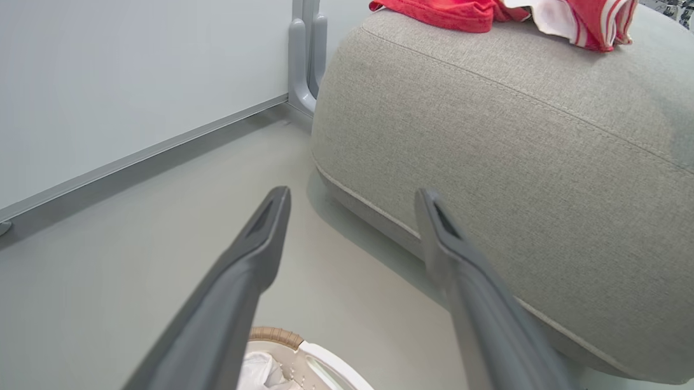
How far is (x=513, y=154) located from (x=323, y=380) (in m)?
0.269

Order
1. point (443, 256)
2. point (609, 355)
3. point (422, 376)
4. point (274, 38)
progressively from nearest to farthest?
point (443, 256) → point (609, 355) → point (422, 376) → point (274, 38)

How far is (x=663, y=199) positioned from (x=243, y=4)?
59.7 cm

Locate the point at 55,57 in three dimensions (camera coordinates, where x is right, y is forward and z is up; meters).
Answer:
(-0.348, 0.341, 0.164)

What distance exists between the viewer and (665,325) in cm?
28.4

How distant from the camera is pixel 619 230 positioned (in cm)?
27.2

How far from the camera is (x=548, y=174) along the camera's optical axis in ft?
0.937

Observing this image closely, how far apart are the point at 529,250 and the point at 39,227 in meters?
0.677

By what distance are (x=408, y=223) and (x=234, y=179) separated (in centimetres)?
34.9

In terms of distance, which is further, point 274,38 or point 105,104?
point 274,38

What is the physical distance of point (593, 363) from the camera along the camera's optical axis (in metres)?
0.371

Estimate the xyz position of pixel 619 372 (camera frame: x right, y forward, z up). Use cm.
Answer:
(31.4, 34.9, -20.6)

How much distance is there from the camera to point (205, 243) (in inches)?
19.00

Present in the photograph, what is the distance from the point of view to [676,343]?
0.287 metres

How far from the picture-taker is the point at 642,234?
0.868 feet

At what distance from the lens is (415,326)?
1.478ft

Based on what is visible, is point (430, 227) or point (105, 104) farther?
point (105, 104)

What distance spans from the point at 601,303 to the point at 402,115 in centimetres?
28.2

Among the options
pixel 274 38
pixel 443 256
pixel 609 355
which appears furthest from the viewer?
pixel 274 38

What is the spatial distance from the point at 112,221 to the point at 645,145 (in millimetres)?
678

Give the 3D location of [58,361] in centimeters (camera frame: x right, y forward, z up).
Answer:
(-33.6, 34.5, -19.5)

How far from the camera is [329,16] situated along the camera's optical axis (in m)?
0.658

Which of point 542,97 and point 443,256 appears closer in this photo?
point 443,256
